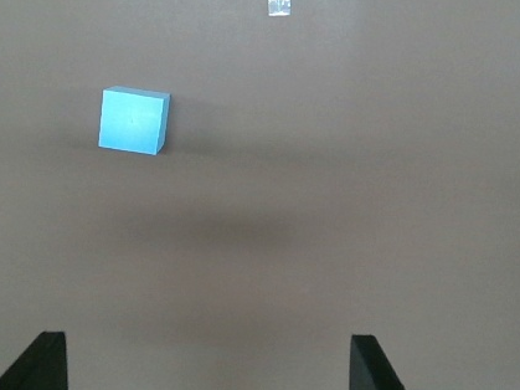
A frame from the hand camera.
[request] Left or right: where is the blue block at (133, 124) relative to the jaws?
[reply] left
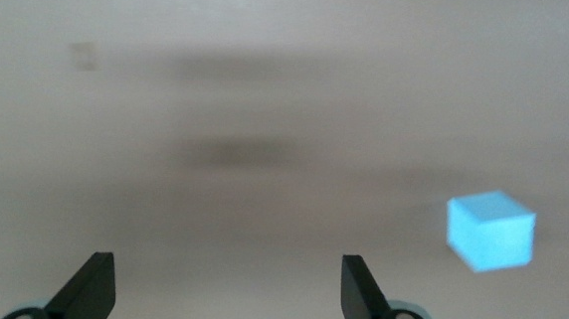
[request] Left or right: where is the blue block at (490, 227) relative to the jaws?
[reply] right
